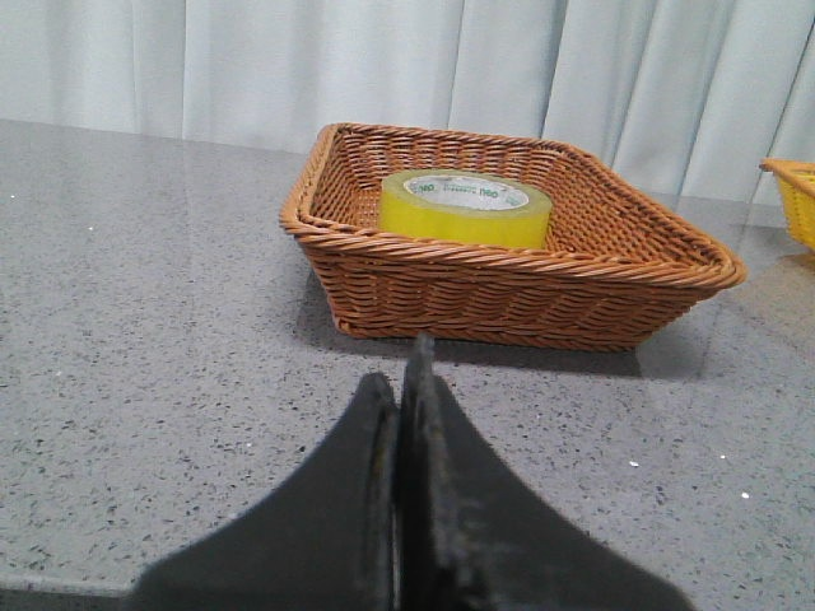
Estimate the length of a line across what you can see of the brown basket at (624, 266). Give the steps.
Real size ≈ 23.4 cm
Opposite edges: (283, 226), (728, 251)
Apparent size = √((728 − 283)² + (251 − 226)²) = 446 px
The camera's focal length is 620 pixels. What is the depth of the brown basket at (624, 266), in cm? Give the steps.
Distance from the camera = focal length × real size ÷ apparent size = 620 × 23.4 ÷ 446 = 32.5 cm
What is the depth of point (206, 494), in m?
0.22
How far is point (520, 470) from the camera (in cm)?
25.2
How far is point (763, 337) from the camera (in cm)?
40.4
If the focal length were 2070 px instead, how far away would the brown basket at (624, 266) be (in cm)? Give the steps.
Distance from the camera = focal length × real size ÷ apparent size = 2070 × 23.4 ÷ 446 = 108.6 cm
